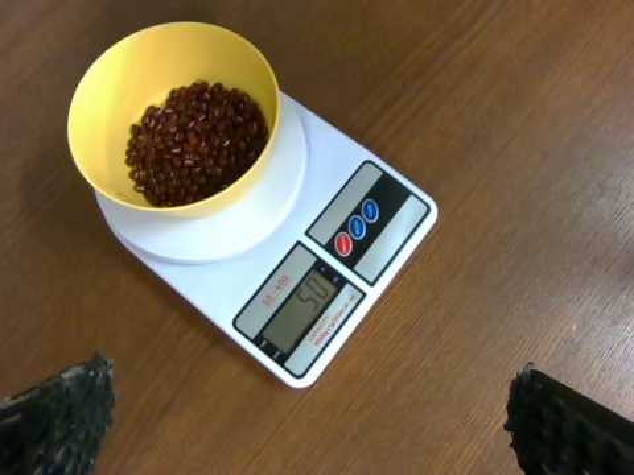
What's the depth of the display at x=311, y=293 in this frame? Give it in centimeters. Answer: 27.2 cm
Where along the depth axis is the surface at x=428, y=107, counting from the camera? Give it in centimeters. Answer: 32.6 cm
Tell me the distance from the camera to the surface at x=382, y=70. Give it in centimeters. Answer: 33.8 cm
How far is the surface at x=259, y=251 from me, looking through this camera? Give it in centimeters. Answer: 27.6 cm
How far into the scene is the surface at x=15, y=297, counting from the camera? Give it in centimeters. Answer: 30.1 cm
I'd like the distance from the camera to the surface at x=462, y=104. Give it in centimeters. Answer: 32.5 cm
From this vantage point, how far off is the surface at x=511, y=252? Give it in centimeters. Answer: 29.2 cm
Need depth of the surface at x=495, y=391 from the camera. Give it in centimeters. Answer: 26.8 cm
